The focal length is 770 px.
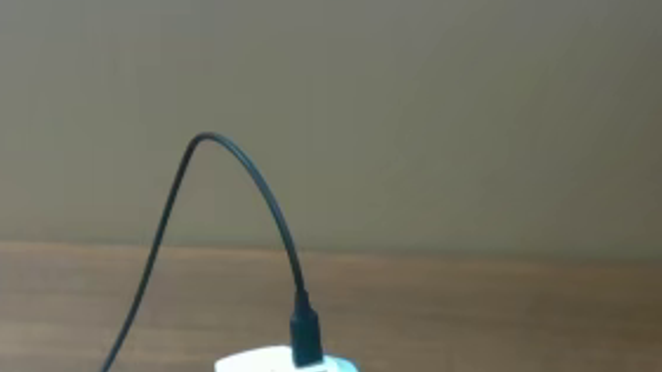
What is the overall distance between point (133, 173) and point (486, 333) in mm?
322

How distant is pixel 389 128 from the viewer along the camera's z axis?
62.0 cm

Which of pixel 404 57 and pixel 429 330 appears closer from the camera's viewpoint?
pixel 429 330

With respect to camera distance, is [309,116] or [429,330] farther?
[309,116]

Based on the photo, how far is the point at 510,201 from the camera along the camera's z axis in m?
0.633

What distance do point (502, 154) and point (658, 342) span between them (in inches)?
7.70

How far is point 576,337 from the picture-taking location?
508 millimetres

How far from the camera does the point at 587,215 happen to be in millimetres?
632

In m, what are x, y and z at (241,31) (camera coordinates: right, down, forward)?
(-0.068, -0.116, 0.604)

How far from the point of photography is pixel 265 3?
0.596 m

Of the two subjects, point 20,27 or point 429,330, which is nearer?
point 429,330

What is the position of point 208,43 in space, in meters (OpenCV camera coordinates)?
(-0.094, -0.108, 0.609)

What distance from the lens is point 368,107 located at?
61.6 centimetres

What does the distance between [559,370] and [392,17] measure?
0.289 m

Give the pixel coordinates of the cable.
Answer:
(163, 229)

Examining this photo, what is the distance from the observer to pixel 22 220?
669 mm

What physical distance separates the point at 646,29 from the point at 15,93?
49.6 centimetres

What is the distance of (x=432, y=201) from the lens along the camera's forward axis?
638 millimetres
